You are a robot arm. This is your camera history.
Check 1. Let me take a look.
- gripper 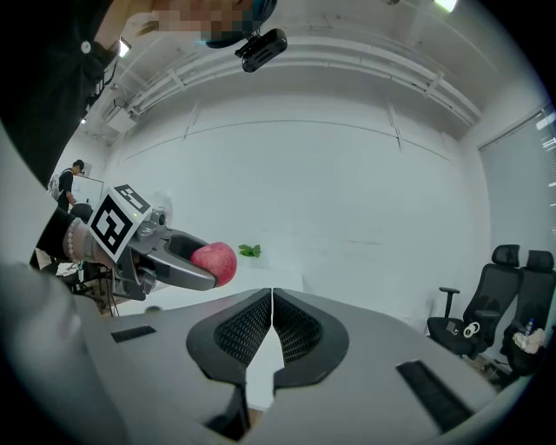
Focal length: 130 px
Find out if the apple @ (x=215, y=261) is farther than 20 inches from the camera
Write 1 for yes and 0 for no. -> 0
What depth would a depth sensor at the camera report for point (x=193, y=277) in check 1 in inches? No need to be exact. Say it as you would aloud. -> Six inches
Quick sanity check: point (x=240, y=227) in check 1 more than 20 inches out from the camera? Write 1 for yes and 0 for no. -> 1
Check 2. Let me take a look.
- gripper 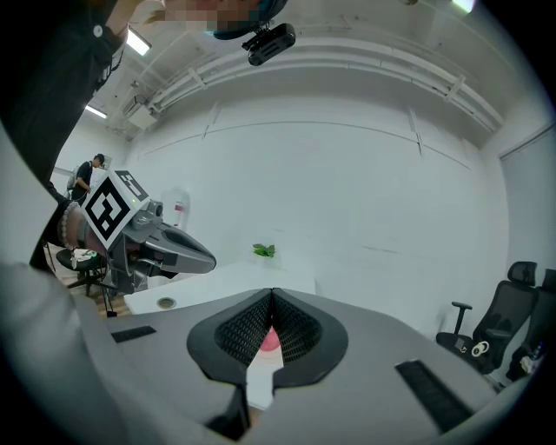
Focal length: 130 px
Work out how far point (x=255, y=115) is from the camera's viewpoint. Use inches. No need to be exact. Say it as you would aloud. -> Forty-six inches
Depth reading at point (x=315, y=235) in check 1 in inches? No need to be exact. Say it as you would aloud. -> Thirty-eight inches
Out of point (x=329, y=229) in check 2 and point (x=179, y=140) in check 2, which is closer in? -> Point (x=329, y=229) in check 2
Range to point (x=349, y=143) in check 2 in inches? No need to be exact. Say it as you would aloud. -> Thirty-six inches
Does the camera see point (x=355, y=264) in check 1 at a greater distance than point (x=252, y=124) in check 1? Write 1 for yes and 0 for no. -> 0
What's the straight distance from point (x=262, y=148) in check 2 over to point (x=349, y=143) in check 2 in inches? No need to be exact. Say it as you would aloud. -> Thirty inches
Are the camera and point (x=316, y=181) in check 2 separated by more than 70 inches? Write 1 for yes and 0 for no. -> 0
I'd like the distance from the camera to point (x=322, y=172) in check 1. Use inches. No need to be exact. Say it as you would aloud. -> Thirty-eight inches
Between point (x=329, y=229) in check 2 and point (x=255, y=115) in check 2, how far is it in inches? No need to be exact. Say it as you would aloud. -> Fifty-five inches
